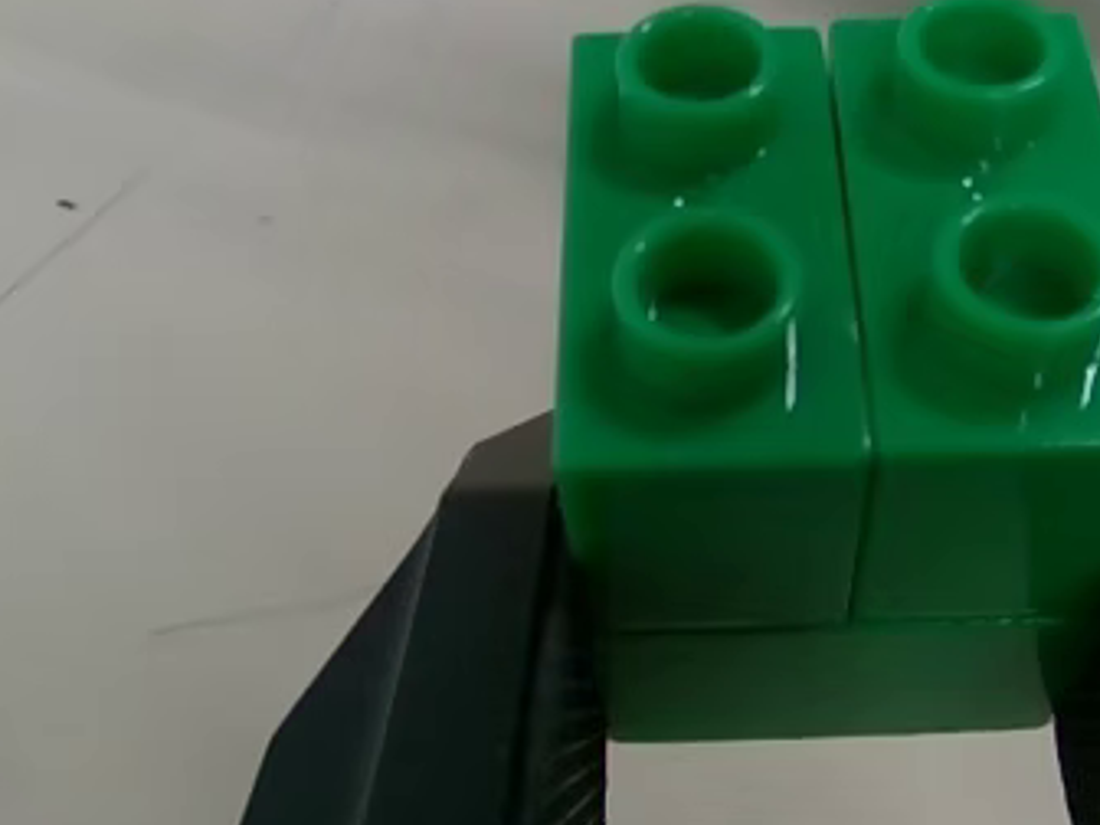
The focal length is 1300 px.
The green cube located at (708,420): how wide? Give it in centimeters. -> About 1.7 cm across.
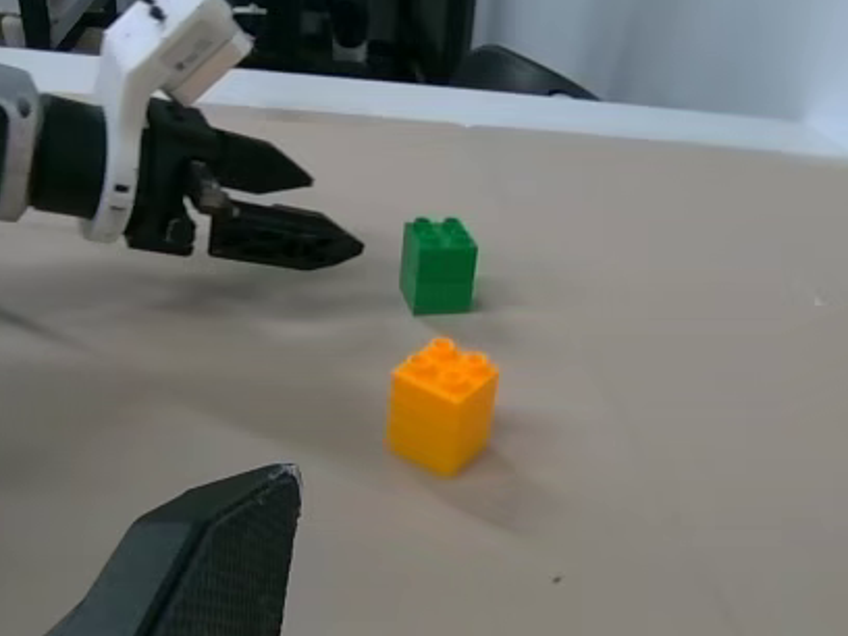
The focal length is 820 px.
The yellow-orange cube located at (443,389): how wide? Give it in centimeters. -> About 4.3 cm across.
